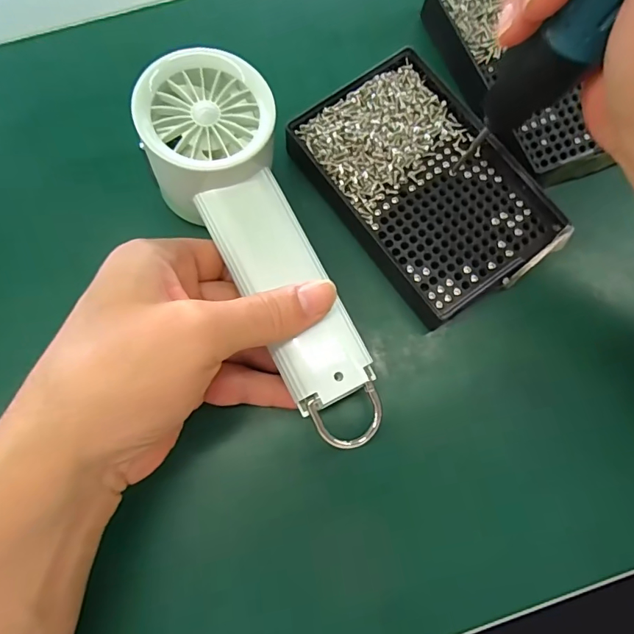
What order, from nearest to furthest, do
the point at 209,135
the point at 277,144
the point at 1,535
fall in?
the point at 1,535
the point at 209,135
the point at 277,144

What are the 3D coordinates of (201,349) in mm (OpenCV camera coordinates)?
(-40, 11, 158)

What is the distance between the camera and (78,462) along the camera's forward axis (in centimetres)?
15.4

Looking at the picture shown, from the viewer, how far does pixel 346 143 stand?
24.7cm

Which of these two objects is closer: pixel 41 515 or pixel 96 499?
pixel 41 515

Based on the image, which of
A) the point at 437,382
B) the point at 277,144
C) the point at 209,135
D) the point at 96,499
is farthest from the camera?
the point at 277,144

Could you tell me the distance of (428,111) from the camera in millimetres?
256

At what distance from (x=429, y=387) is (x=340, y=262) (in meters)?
0.084

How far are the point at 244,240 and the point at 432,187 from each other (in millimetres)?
111

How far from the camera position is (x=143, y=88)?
0.660 ft

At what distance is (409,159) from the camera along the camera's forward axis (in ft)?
0.820

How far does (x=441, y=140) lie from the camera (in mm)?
255

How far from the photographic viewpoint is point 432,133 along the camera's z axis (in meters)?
0.254

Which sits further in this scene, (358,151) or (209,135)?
(358,151)

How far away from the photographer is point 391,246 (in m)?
0.243

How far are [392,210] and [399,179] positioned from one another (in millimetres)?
18

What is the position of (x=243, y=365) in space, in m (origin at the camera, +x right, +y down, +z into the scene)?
(-0.037, 0.024, 0.231)

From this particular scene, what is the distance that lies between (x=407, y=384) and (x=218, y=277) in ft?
0.370

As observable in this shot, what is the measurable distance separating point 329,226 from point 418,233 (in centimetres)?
5.1

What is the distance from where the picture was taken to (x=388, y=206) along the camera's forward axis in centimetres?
24.8

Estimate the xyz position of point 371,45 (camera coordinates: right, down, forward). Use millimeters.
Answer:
(34, -169, 285)

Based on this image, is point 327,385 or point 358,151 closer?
point 327,385

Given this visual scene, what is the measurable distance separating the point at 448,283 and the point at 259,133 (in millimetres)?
120
